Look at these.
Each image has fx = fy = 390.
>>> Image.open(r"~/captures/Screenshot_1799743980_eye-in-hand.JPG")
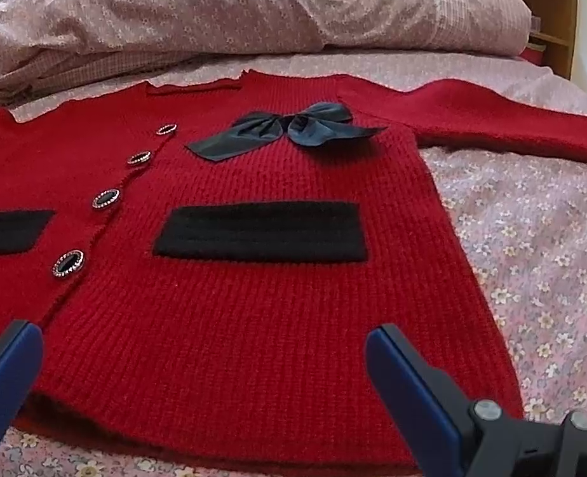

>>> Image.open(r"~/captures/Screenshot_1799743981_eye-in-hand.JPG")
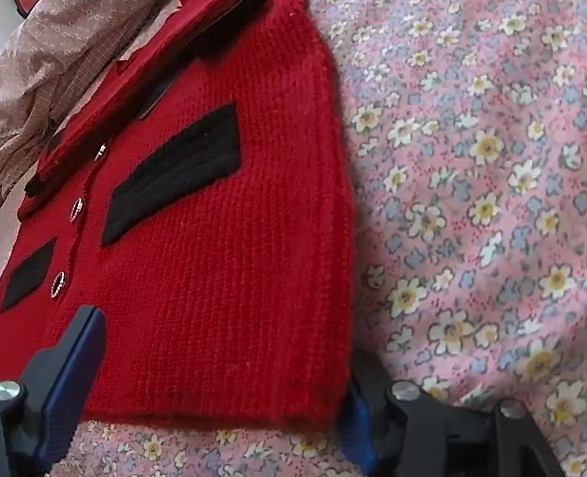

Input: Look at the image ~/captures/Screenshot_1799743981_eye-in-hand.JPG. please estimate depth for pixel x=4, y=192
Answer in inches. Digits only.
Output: 26.5
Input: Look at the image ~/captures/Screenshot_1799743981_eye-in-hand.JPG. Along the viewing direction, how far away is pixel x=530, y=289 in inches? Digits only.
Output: 3.1
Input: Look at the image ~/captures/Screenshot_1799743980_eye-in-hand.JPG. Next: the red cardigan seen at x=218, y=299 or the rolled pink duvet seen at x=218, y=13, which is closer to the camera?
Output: red cardigan
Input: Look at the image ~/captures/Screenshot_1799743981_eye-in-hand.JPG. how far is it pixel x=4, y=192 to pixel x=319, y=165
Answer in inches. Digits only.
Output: 33.1
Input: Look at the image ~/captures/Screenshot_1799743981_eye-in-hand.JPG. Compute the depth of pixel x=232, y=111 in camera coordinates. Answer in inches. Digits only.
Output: 7.4
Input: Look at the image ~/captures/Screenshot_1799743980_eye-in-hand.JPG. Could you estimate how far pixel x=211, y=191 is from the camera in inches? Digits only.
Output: 10.2
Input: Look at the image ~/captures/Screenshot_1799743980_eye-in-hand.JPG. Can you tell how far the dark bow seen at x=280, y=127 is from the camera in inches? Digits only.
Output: 13.5
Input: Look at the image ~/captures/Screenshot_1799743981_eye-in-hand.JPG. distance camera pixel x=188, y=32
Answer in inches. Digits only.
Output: 9.7
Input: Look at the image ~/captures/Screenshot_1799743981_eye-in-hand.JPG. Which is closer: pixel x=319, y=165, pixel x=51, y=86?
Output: pixel x=319, y=165
